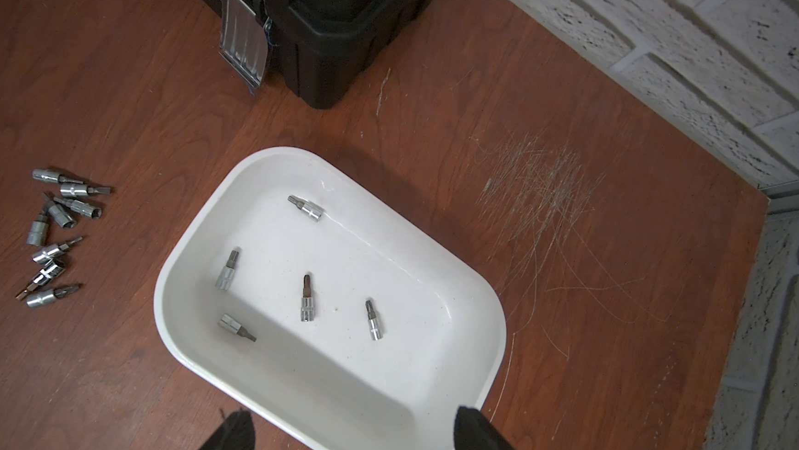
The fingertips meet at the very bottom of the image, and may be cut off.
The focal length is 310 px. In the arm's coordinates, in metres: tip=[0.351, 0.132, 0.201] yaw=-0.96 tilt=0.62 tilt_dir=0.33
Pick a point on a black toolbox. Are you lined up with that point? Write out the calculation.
Black toolbox: at (330, 25)
Going straight down, the gripper lands at: (316, 340)
Offset right in the image ≈ -0.005 m (as if seen from straight overhead; perspective puts the point's pixel right of the landing spot)
Offset up in the image ≈ 0.199 m
Image right, in the arm's axes = (cos(yaw), sin(yaw)) = (cos(-0.96), sin(-0.96)) = (0.574, -0.819)
Image up, in the arm's axes = (-sin(yaw), cos(yaw)) = (0.819, 0.574)
Move = offset right * image right + offset up * image up = -0.005 * (0.574, -0.819) + 0.199 * (0.819, 0.574) = (0.160, 0.118) m
Goal = tip + move = (0.351, 0.132) + (0.160, 0.118) = (0.511, 0.250) m
Distance to move = sqrt(0.160^2 + 0.118^2) = 0.199 m
Lined up (within 0.02 m)? 0.199 >= 0.02, so no
